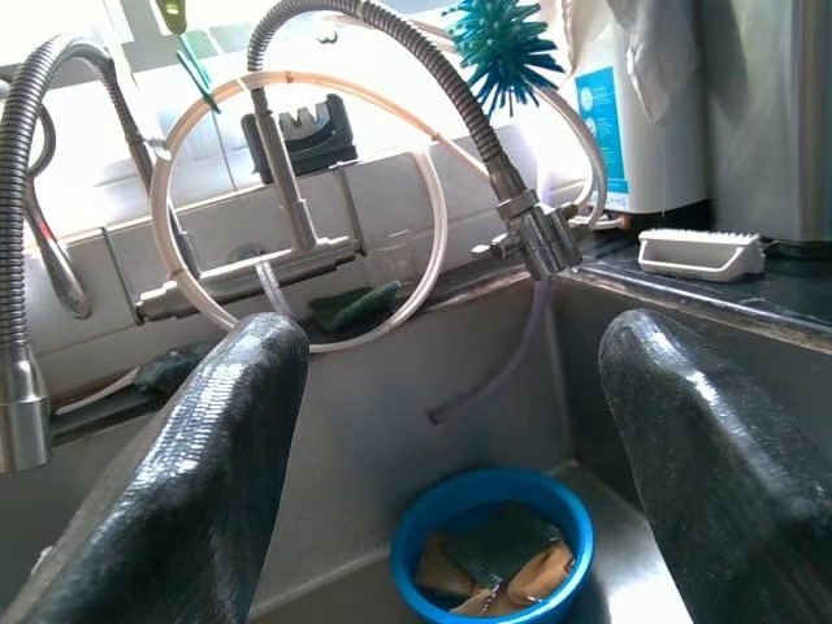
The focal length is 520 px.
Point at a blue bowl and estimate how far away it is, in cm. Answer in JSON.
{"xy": [492, 486], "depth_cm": 47.3}
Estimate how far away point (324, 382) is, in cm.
42.6
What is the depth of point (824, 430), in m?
0.261
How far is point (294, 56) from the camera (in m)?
0.406
